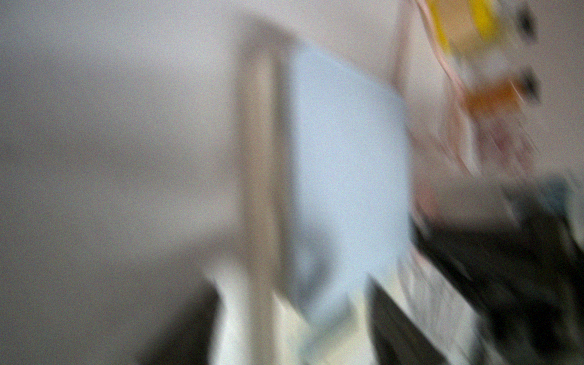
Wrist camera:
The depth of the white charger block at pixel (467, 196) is 217 mm.
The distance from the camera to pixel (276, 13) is 121 mm.
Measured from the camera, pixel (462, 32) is 310 mm away.
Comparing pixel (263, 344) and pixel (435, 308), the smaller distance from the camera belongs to pixel (263, 344).
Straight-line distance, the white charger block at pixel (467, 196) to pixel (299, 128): 225 mm.
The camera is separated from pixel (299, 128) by 93 mm.
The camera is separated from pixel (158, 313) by 81 mm.
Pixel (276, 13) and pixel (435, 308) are 388 mm apart.
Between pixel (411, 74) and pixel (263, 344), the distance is 312 mm.
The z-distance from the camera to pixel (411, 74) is 266 mm.
